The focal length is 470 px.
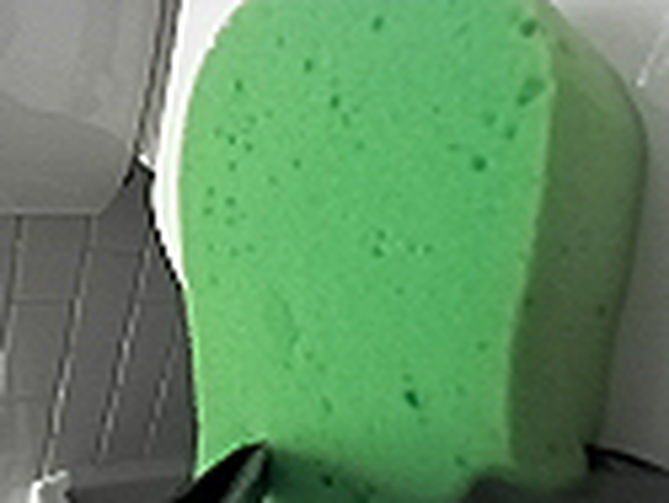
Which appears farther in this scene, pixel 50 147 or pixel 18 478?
pixel 18 478

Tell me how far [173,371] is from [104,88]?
0.540 m

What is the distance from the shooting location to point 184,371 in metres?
0.825

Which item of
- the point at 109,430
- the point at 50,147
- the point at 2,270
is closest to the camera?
the point at 50,147

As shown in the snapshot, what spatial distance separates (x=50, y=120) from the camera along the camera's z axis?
397mm

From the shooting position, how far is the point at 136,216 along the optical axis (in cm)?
66.2

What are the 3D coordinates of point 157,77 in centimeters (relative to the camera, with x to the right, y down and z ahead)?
(-16.3, -16.1, 43.4)

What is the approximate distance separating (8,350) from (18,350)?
0.012 m

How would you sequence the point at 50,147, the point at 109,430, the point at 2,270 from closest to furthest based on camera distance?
the point at 50,147
the point at 2,270
the point at 109,430

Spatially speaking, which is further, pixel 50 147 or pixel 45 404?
pixel 45 404

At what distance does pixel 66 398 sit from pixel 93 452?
128 mm

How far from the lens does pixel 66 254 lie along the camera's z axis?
2.050 ft

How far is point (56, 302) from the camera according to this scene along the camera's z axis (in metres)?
0.641

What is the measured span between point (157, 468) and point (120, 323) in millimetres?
328

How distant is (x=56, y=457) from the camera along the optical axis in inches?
28.92

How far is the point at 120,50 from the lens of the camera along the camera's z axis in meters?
0.405

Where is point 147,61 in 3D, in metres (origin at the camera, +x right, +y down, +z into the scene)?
(-0.168, -0.171, 0.423)

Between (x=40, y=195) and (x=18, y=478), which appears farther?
(x=18, y=478)

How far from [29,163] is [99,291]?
0.300m

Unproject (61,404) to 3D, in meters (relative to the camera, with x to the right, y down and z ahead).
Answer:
(-0.412, 0.231, 0.706)

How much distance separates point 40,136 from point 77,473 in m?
0.614

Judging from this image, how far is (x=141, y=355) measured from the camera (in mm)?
759

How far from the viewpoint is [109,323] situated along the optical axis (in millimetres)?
703
